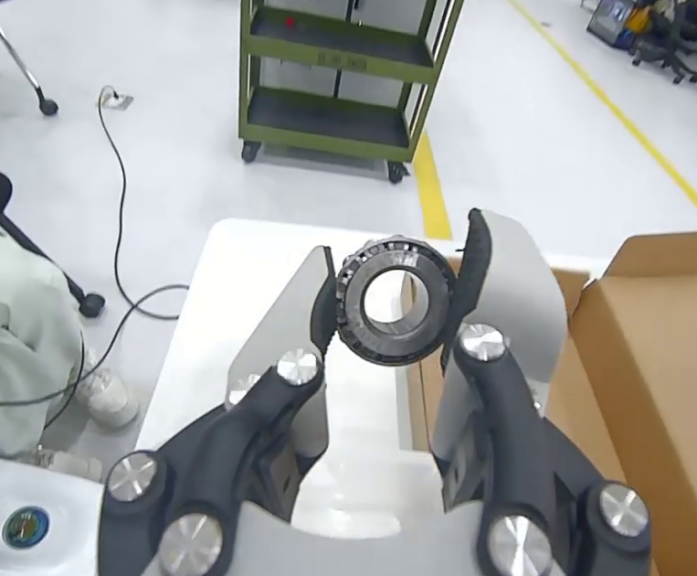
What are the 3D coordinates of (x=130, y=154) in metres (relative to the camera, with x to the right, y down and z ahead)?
(-0.780, -0.470, 1.541)

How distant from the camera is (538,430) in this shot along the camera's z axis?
72 mm

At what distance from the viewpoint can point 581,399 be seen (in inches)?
17.33

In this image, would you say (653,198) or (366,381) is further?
(653,198)

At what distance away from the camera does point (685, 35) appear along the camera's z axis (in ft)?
9.438

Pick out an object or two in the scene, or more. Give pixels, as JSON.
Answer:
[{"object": "bearing", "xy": [435, 326]}]

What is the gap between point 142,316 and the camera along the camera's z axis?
1144 mm

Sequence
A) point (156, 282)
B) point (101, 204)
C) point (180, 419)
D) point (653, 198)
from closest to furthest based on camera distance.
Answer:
1. point (180, 419)
2. point (156, 282)
3. point (101, 204)
4. point (653, 198)

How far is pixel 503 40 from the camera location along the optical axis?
2907mm

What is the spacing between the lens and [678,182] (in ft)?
6.541

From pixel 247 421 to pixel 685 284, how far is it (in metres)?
0.524

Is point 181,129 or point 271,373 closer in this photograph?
point 271,373

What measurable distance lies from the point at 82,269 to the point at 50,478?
76.3 centimetres

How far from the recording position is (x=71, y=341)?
78.7cm

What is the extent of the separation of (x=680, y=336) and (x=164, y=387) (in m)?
0.494

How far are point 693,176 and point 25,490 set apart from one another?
277.6 cm

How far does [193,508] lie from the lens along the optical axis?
0.066m

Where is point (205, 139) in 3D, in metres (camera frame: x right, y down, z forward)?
(-0.556, -0.570, 1.661)
